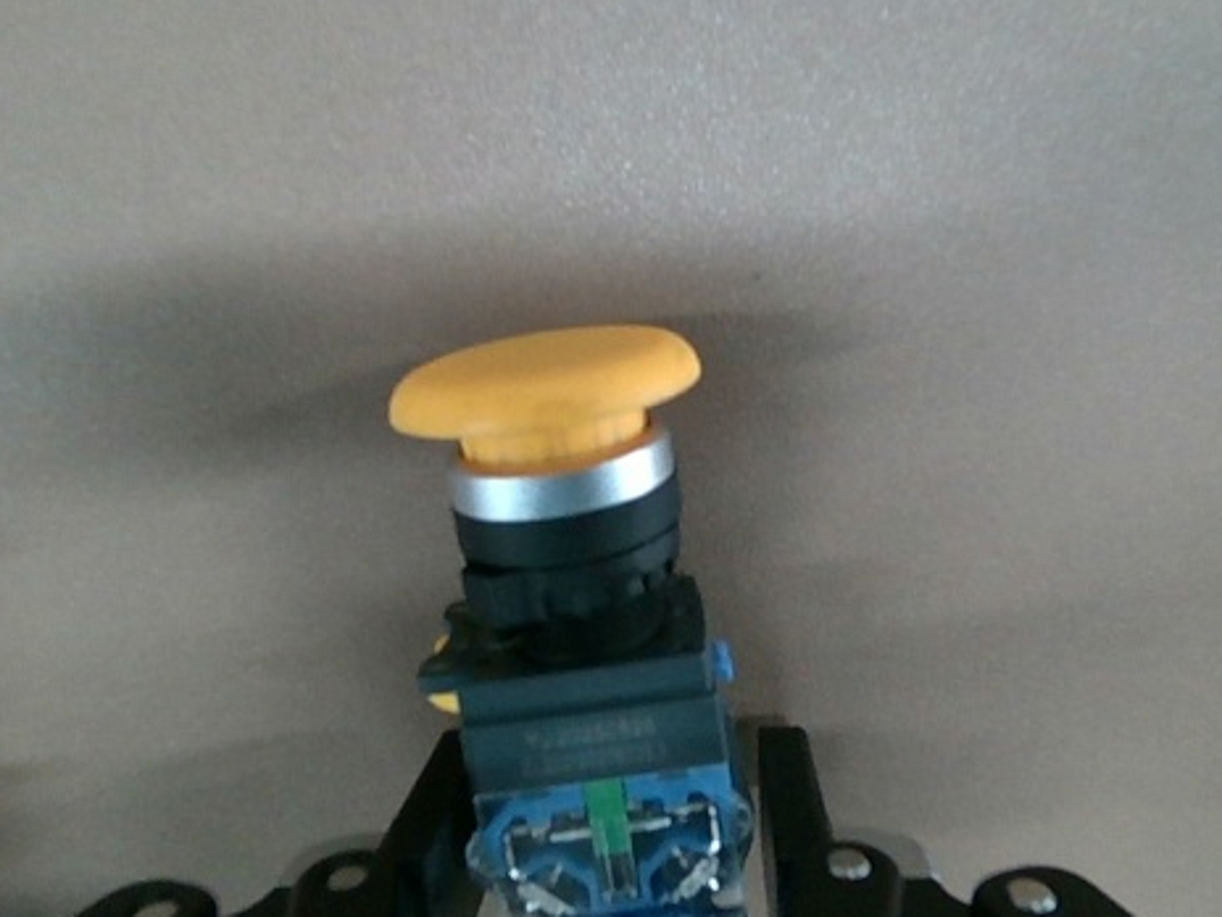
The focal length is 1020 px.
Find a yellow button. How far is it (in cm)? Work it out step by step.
Location: (546, 399)
Edge pixels: (394, 423), (696, 380)
Span in pixels = √((696 - 394)² + (423 - 380)²) = 305 px
Real span ≈ 4.0 cm
Depth = focal length × real span / span in pixels = 1020 × 4.0 / 305 = 13.4 cm
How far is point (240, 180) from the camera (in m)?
0.14
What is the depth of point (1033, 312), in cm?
15.3
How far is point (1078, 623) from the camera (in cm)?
16.2
